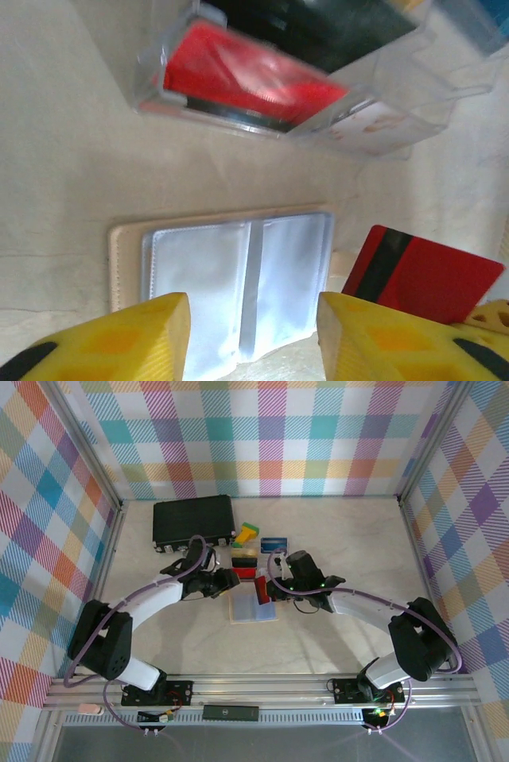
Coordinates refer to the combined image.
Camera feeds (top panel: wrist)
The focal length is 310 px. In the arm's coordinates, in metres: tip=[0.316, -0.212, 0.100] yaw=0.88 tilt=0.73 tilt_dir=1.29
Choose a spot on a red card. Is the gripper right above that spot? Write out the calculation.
Red card: at (421, 277)
Spot straight below the gripper: (152, 242)
Offset right in the picture ≈ 0.102 m
Offset up in the picture ≈ -0.020 m
Picture right, in the arm's axes = (cos(yaw), sin(yaw)) = (cos(0.88), sin(0.88)) = (0.637, 0.771)
Picture up, in the arm's axes = (-sin(yaw), cos(yaw)) = (-0.771, 0.637)
Move = offset right × picture right + offset up × picture up = 0.102 × (0.637, 0.771) + (-0.020) × (-0.771, 0.637) = (0.080, 0.066) m
Goal = tip + move = (0.316, -0.212) + (0.080, 0.066) = (0.396, -0.146) m
Length of the move = √(0.080² + 0.066²) = 0.104 m
Lined up (within 0.02 m)? 0.104 ≥ 0.02, so no
